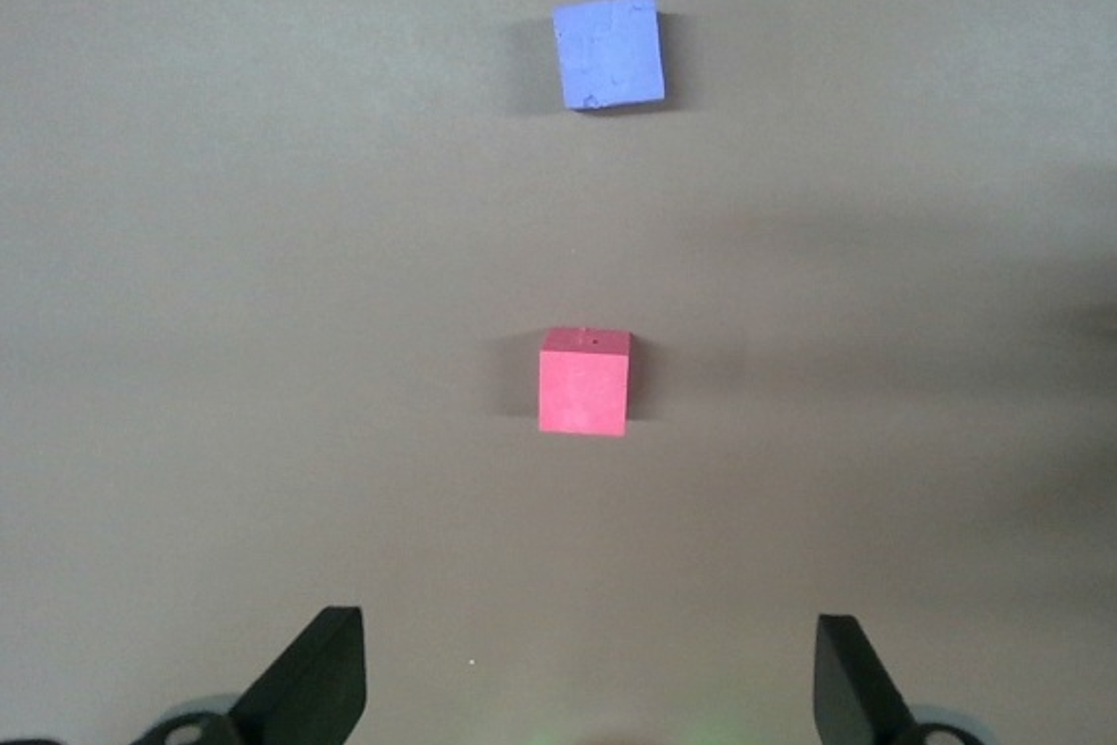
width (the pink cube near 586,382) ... 6.2 centimeters.
